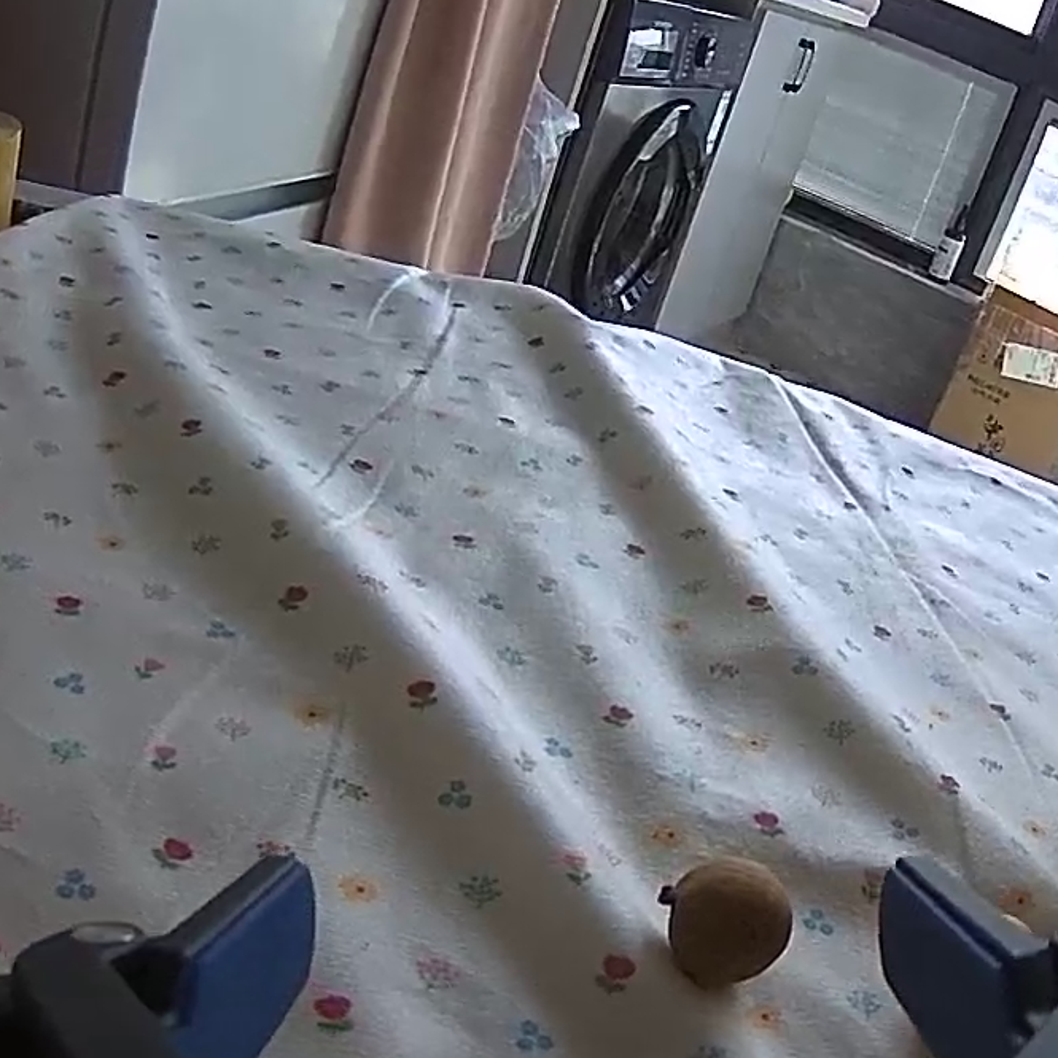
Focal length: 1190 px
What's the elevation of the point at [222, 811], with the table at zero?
0.0 inches.

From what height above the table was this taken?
6.9 inches.

